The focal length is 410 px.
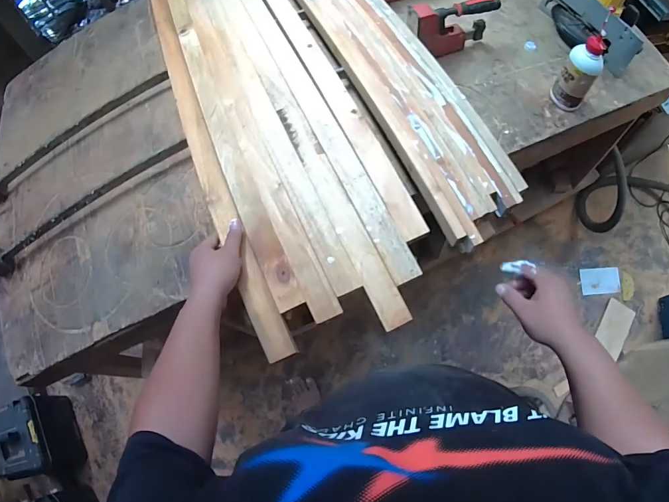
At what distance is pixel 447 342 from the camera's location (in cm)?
144.9

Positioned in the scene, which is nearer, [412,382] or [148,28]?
[412,382]

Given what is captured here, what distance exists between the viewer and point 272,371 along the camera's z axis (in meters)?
1.434

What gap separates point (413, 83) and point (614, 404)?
1.919ft

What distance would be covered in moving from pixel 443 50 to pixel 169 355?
0.744 metres

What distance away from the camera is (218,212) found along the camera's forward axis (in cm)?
63.3

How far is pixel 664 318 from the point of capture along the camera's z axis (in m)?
1.370

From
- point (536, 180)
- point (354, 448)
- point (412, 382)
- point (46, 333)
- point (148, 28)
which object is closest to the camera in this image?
point (354, 448)

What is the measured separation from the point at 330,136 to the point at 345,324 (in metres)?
0.907

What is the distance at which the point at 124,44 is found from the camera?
35.99 inches

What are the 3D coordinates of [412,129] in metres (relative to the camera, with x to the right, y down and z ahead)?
(0.125, -0.197, 0.637)

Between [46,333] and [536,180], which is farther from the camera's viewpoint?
[536,180]

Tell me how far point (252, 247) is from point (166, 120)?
400 mm

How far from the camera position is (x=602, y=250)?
4.768 ft

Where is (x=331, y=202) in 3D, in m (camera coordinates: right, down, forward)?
(-0.005, -0.076, 0.633)

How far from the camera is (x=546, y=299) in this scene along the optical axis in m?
0.485

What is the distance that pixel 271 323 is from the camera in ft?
1.874

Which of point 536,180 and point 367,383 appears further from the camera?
point 536,180

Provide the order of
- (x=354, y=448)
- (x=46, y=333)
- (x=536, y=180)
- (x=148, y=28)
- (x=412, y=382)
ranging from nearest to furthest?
(x=354, y=448), (x=412, y=382), (x=46, y=333), (x=148, y=28), (x=536, y=180)

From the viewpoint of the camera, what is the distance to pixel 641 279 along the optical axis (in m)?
1.445

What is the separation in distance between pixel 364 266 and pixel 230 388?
112.4 centimetres

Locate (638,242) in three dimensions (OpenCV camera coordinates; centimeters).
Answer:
(140.9, -4.2, 152.3)

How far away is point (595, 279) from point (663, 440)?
1.349 m
